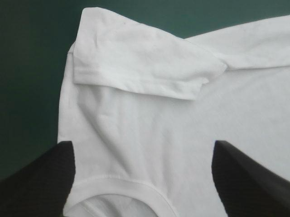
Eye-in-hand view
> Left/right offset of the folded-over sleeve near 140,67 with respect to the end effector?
left 0.4 cm
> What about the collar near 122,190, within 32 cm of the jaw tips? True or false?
true
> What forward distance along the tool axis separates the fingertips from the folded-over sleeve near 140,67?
20.7 cm
